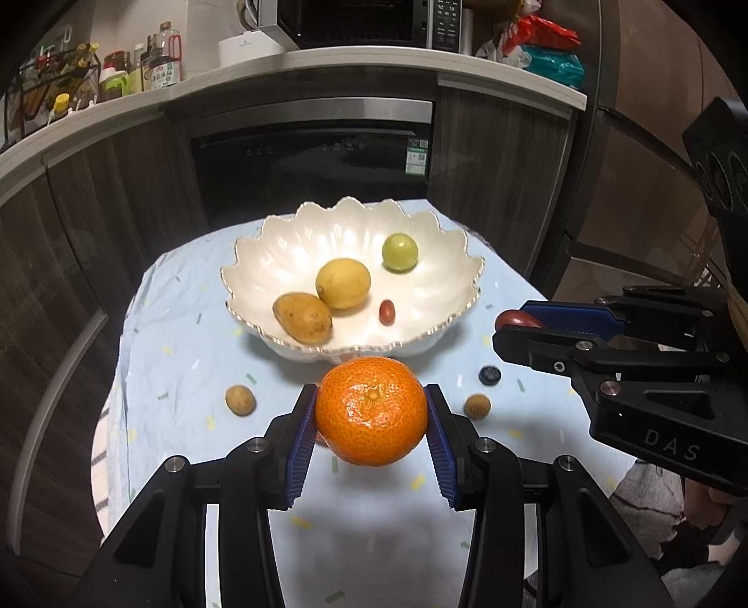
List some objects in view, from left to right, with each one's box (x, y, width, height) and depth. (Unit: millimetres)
- white scalloped bowl: [221, 197, 264, 165], 316 mm
- small brown longan: [225, 385, 31, 31], 220 mm
- brown potato: [273, 292, 59, 53], 262 mm
- yellow lemon: [316, 258, 55, 52], 285 mm
- green grape: [382, 233, 36, 39], 352 mm
- small brown longan: [464, 393, 27, 27], 223 mm

